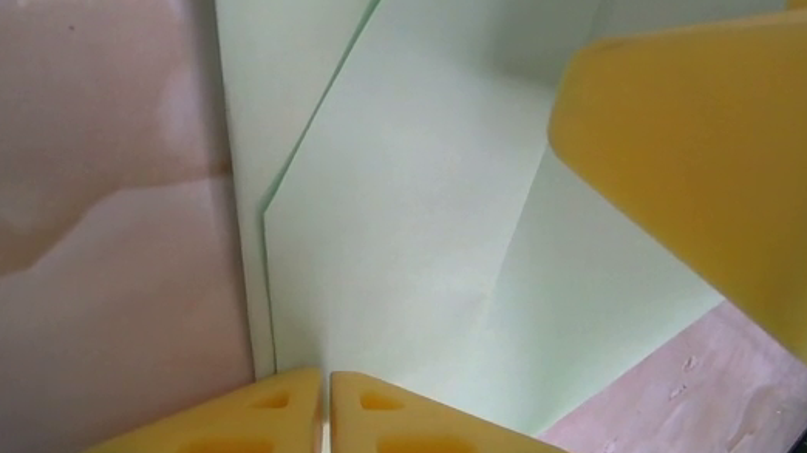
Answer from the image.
Q: fingertip offset to the sheet seen at <425, 190> in gripper frame in metres? 0.016 m to the right, 0.026 m up and 0.020 m forward in the gripper frame.
